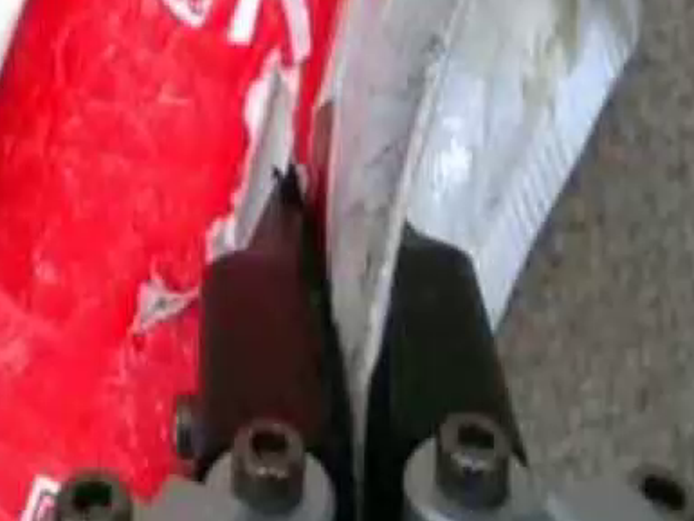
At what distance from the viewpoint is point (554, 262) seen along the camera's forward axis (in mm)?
148

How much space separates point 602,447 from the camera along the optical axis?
14.8cm

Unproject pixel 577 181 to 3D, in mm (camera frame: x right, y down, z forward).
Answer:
(37, -10, 149)

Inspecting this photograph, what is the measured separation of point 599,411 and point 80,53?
9.5 cm

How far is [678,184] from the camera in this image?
148 millimetres

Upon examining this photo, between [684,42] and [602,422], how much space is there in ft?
0.157

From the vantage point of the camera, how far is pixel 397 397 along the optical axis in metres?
0.102

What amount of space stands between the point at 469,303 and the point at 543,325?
1.47 inches

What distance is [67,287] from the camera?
5.41 inches

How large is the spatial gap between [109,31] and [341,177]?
46 millimetres

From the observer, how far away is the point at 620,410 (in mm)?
148

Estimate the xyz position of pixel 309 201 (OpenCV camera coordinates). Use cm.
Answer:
(-0.6, -0.7, 12.9)

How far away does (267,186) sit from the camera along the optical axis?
13.7 centimetres

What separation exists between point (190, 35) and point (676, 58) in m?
0.078

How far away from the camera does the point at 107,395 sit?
136 mm

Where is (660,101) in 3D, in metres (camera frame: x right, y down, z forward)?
(0.050, -0.019, 0.148)

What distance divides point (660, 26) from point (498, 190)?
0.115 feet

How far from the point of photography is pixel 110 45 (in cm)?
13.9
